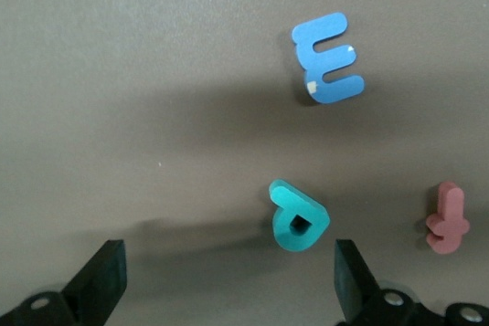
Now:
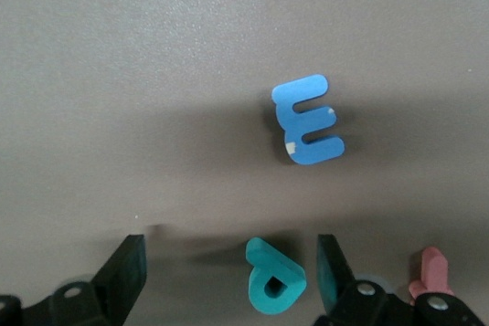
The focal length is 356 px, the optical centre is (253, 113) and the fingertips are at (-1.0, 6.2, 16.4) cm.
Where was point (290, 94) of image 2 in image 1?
[310, 33]
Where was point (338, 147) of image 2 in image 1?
[358, 85]
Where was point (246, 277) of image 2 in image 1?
[271, 217]
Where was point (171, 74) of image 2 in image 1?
[189, 19]
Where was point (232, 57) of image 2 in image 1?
out of view
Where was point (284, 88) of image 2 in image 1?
[304, 27]
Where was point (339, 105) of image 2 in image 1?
[358, 43]
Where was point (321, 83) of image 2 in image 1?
[340, 21]
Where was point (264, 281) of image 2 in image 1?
[289, 220]
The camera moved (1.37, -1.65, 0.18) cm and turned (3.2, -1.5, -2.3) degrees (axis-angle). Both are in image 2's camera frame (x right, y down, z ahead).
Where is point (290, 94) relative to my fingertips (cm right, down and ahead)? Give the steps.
In image 1: (310, 33)
Lens distortion: small
Without the rotation = (310, 33) rotated by (-3.2, 1.5, 2.3) degrees = (322, 56)
Shift in y = 56 − 94 = -38 px
Pixels from centre = 56 − 113 = -57 px
Depth = (focal length × move down − pixels from centre × move ahead) / shift = (356 × (-1.65) − (-57) × 0.18) / (-38) = (-587.4 − (-10.26)) / (-38) = -577.14 / (-38) = 15.2 cm
Right of the camera = (x − centre x) × depth / focal length = (290 − 253) × 15.2 / 356 = 1.6 cm
Down from the camera = (y − centre y) × depth / focal length = (94 − 113) × 15.2 / 356 = -0.8 cm
Offset = (right, down, depth) − fingertips = (1.6, -0.8, 15.2) − (-1.0, 6.2, 16.4) = (2.6, -7.0, -1.2) cm
Between the fingers? no
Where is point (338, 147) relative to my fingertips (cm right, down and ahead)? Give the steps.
In image 1: (358, 85)
Lens distortion: small
Without the rotation = (358, 85) rotated by (-3.2, 1.5, 2.3) degrees = (369, 109)
Shift in y = 109 − 147 = -38 px
Pixels from centre = 109 − 113 = -4 px
Depth = (focal length × move down − pixels from centre × move ahead) / shift = (356 × (-1.65) − (-4) × 0.18) / (-38) = (-587.4 − (-0.72)) / (-38) = -586.68 / (-38) = 15.4 cm
Right of the camera = (x − centre x) × depth / focal length = (338 − 253) × 15.4 / 356 = 3.7 cm
Down from the camera = (y − centre y) × depth / focal length = (147 − 113) × 15.4 / 356 = 1.5 cm
Offset = (right, down, depth) − fingertips = (3.7, 1.5, 15.4) − (-1.0, 6.2, 16.4) = (4.7, -4.7, -1.0) cm
Between the fingers? no
